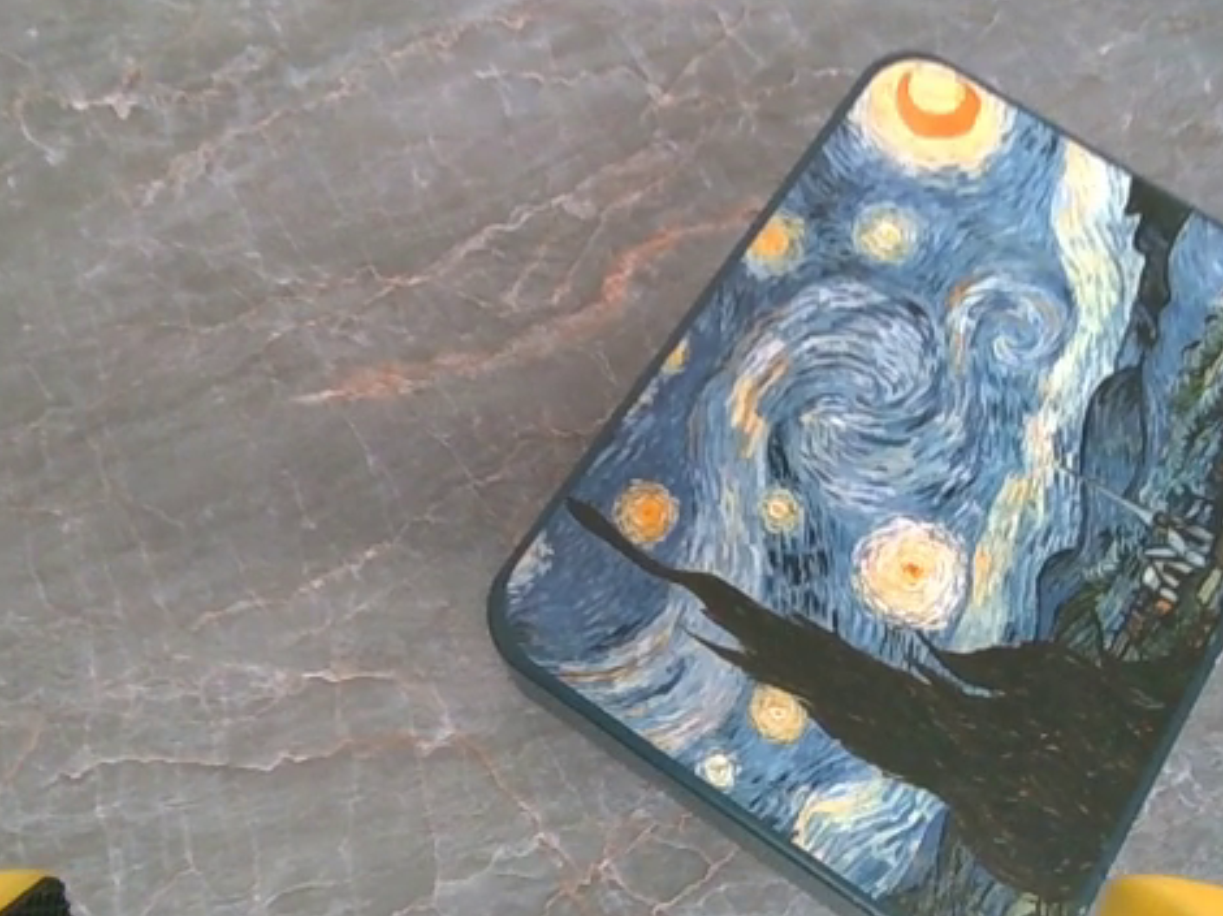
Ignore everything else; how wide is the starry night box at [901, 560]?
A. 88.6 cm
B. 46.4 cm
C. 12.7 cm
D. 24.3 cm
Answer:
C
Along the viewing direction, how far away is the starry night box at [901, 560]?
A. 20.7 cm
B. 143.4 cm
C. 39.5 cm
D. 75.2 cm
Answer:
A
